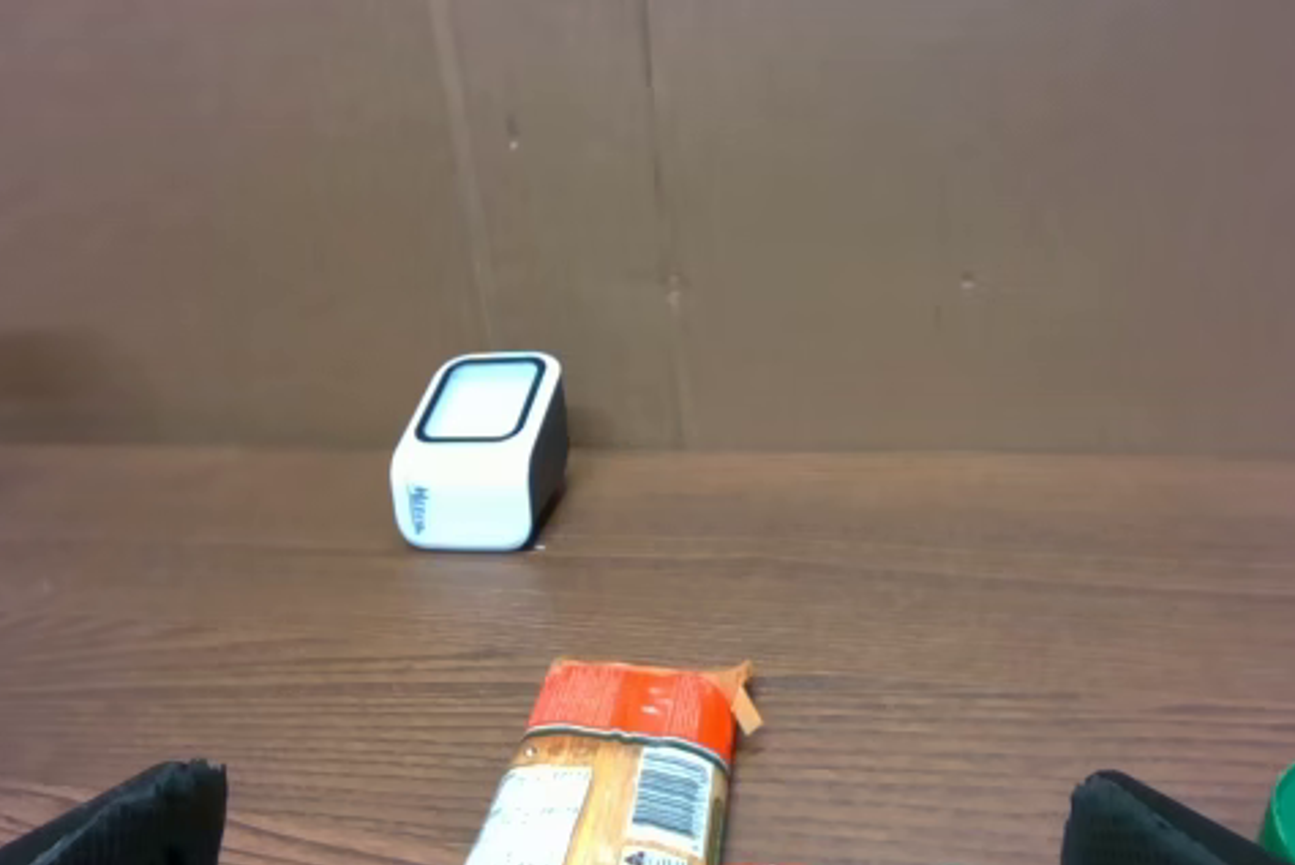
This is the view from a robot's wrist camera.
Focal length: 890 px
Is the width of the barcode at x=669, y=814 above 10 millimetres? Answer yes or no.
yes
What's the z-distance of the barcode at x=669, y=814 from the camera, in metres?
0.300 metres
